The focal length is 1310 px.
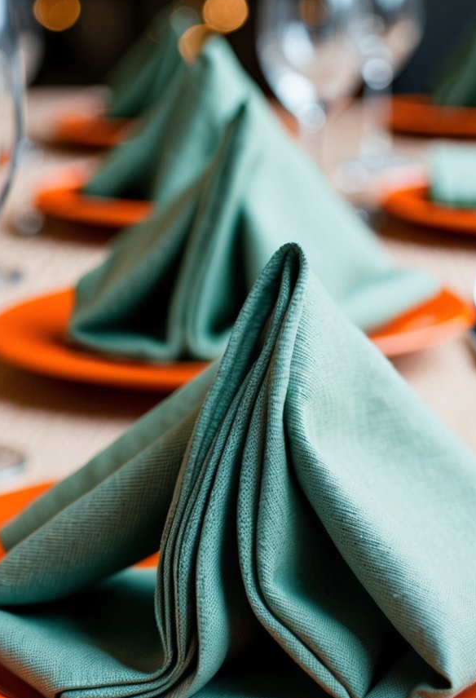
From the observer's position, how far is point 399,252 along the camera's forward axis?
1.21 metres

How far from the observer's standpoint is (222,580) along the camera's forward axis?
0.42m

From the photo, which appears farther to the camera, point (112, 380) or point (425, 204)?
point (425, 204)

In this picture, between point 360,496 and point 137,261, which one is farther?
point 137,261

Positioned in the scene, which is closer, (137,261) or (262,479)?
(262,479)

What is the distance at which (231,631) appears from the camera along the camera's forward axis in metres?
0.42

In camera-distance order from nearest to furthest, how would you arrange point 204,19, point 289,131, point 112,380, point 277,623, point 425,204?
point 277,623 → point 112,380 → point 425,204 → point 289,131 → point 204,19

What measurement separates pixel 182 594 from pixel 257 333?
9 cm

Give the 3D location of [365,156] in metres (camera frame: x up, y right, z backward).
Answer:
(0.25, 0.16, -1.69)

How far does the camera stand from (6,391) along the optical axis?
83cm

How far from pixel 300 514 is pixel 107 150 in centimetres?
140

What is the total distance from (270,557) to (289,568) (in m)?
0.01

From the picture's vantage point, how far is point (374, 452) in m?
0.46

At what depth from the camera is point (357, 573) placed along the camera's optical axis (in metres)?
0.42

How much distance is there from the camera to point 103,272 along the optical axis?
0.87 m

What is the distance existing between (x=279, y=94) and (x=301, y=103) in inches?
3.4

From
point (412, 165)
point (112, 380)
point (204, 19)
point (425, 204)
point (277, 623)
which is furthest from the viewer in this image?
point (204, 19)

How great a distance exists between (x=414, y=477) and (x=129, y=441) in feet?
0.40

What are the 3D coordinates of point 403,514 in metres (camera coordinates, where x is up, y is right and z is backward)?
(-0.06, 0.06, -0.44)

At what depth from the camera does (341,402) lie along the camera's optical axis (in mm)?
449

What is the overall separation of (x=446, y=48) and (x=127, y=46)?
3.25 ft

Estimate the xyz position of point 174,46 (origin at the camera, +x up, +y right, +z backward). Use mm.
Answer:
(371, -79, -1604)

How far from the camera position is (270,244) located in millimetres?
797
